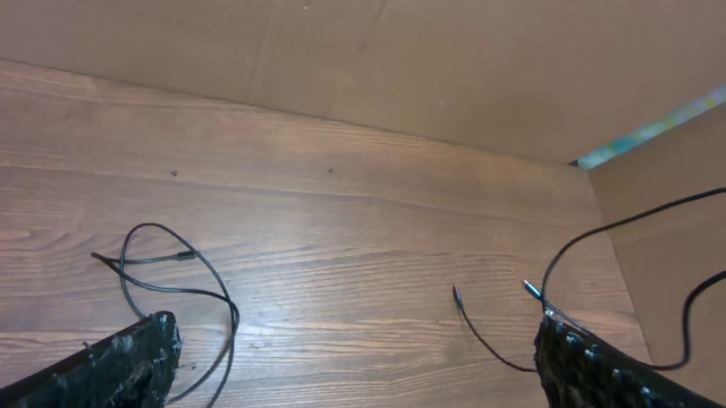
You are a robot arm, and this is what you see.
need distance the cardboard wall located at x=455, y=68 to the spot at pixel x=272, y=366 55.0 cm.
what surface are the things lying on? a brown wood-grain surface
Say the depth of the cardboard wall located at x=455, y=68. 62.4 cm.
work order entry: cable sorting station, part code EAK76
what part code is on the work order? the part code is EAK76.
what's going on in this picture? two dark gripper fingers reach in from the bottom over a wood-grain surface with thin black cables on it, and there are brown cardboard-like walls behind and to the right.
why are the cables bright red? they're not red, the cables are black.
